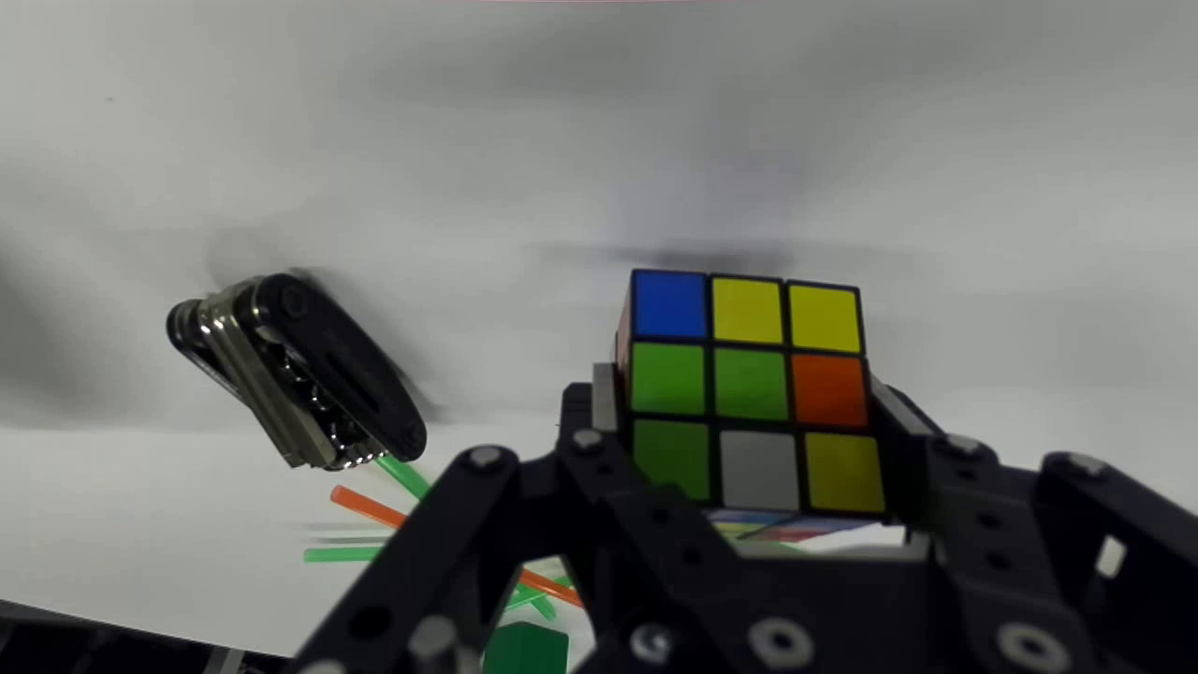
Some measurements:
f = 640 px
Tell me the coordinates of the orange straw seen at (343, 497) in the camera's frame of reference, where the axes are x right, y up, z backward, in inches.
(-4.2, -2.8, -11.0)

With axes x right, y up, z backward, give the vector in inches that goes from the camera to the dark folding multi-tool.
(-3.8, 0.0, -7.5)

